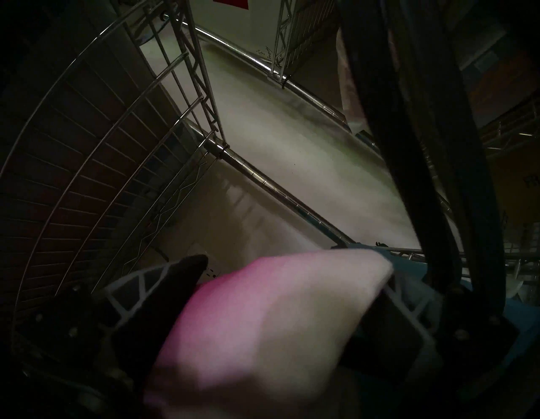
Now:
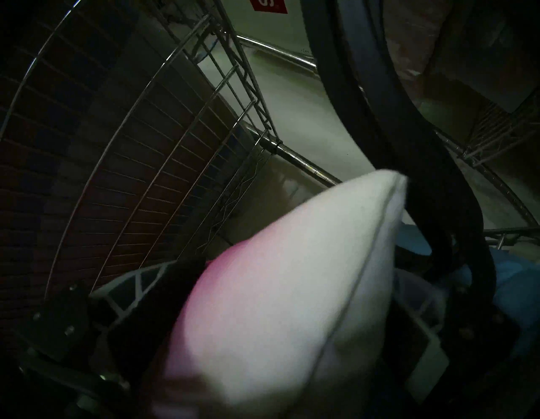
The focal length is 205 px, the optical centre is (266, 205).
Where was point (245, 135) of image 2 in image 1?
[188, 136]
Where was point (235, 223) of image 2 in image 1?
[171, 232]
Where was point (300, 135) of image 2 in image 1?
[248, 140]
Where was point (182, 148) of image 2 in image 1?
[108, 146]
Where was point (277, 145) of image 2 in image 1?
[223, 149]
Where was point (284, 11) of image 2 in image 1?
[245, 6]
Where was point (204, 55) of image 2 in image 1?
[150, 37]
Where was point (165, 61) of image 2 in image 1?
[99, 36]
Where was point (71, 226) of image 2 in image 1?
out of view
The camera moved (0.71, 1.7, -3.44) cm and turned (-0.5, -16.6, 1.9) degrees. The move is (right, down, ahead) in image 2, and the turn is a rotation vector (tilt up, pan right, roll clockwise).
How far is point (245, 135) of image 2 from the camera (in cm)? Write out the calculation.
Same point in image 1: (188, 136)
Lens distortion: small
With the camera's turn undone = (188, 136) rotated by (0.5, 16.6, -1.9) degrees = (249, 140)
Disparity in y = 140 − 135 = 5 px, too small to triangulate
Depth by eye ≈ 37.4 cm
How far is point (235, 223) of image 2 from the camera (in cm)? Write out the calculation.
Same point in image 1: (171, 232)
Lens distortion: small
With the camera's turn undone = (171, 232) rotated by (0.5, 16.6, -1.9) degrees = (237, 230)
Disparity in y = 230 − 223 = 7 px, too small to triangulate
Depth by eye ≈ 55.0 cm
